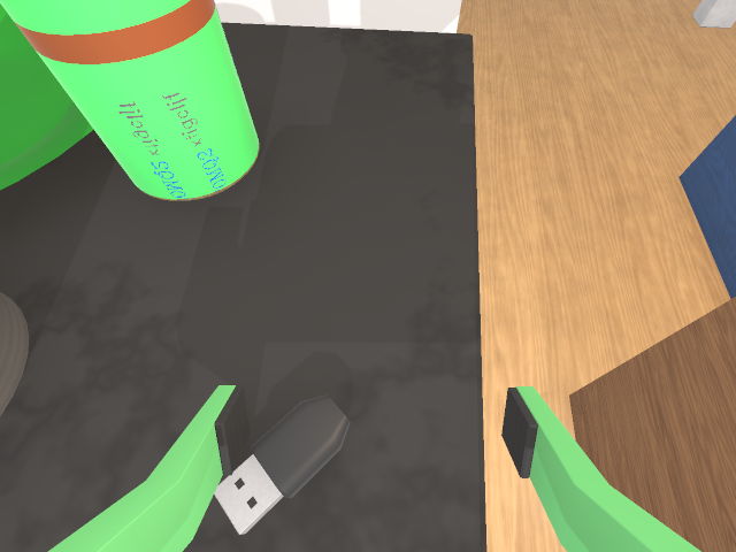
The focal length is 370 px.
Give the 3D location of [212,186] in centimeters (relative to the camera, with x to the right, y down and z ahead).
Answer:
(-5.9, -3.4, 14.2)

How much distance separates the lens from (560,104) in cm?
127.0

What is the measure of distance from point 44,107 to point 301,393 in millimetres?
188

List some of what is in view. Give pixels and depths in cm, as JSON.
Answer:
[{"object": "USB stick", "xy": [283, 461], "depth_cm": 8.9}]

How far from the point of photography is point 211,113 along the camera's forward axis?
123 mm

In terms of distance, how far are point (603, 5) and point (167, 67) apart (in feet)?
7.182

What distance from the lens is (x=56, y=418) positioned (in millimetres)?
105

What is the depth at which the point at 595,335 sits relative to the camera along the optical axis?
0.827 meters

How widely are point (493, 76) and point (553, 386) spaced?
1.128 meters

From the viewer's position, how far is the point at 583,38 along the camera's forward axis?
1.492m

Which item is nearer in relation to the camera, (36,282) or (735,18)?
(36,282)

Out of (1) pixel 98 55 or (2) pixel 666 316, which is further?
(2) pixel 666 316

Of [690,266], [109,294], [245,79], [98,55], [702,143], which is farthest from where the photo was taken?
[702,143]

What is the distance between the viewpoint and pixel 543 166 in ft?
3.648

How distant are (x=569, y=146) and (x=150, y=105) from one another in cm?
129.9

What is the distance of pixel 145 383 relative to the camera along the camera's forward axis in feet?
0.361

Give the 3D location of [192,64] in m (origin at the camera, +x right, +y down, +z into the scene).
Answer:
(-0.052, -0.062, 0.110)

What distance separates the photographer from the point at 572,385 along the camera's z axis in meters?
0.769
